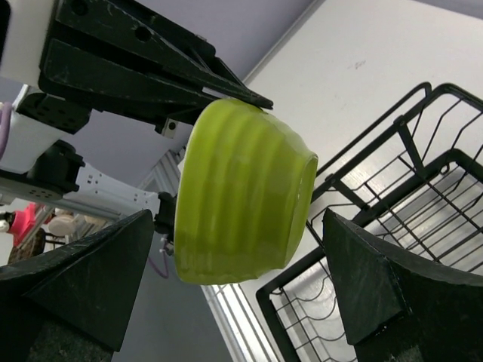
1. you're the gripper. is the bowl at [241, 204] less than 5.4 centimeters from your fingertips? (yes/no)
Yes.
